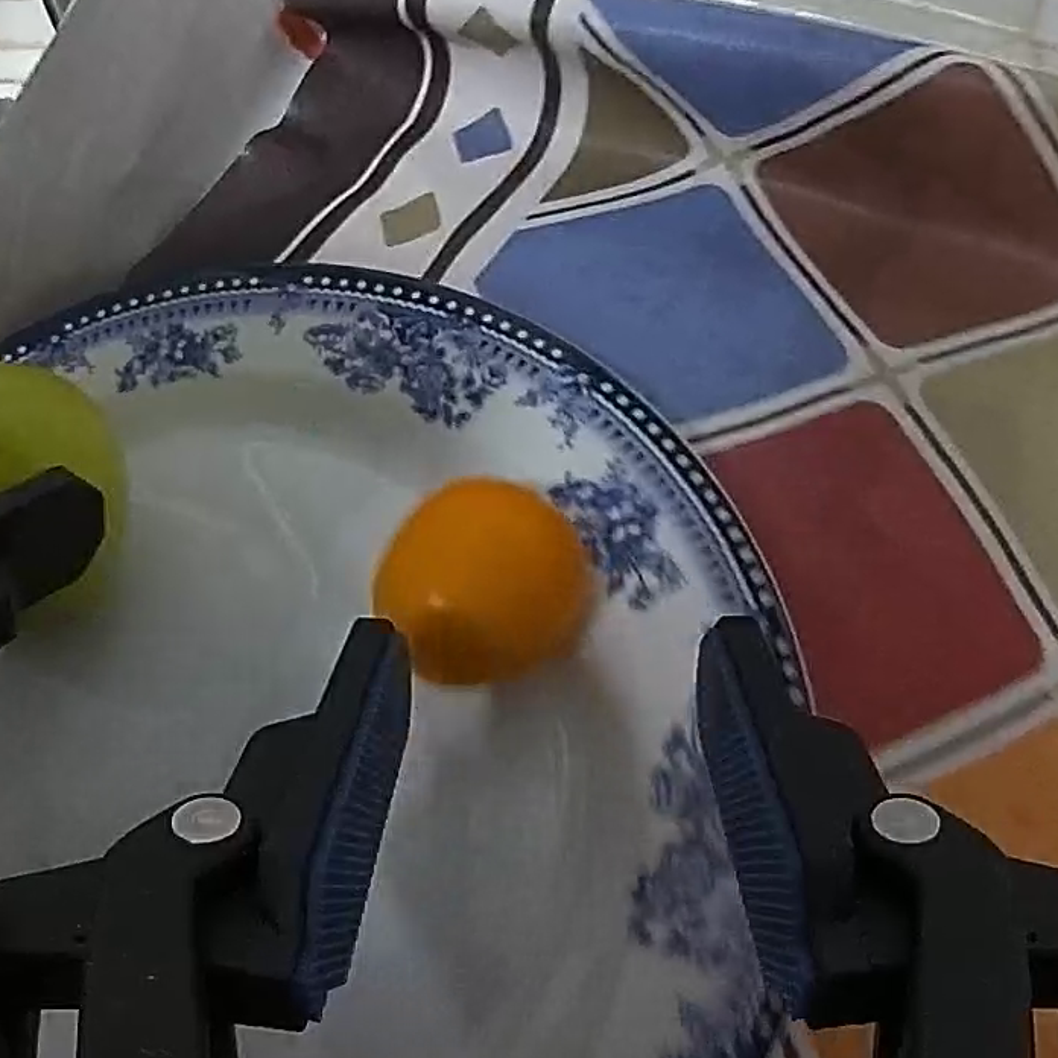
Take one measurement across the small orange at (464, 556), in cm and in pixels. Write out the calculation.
Actual size ≈ 3.2 cm
Edges: (423, 498), (540, 663)
Size in pixels = √((540 − 423)² + (663 − 498)²) = 202 px
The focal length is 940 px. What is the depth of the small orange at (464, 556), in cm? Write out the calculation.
Distance = focal length × actual size ÷ size in pixels = 940 × 3.2 ÷ 202 = 14.9 cm
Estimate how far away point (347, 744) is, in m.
0.089
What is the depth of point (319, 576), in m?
0.168
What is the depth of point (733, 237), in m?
0.223
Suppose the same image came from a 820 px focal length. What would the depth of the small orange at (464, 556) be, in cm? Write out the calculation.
Distance = focal length × actual size ÷ size in pixels = 820 × 3.2 ÷ 202 = 13.0 cm
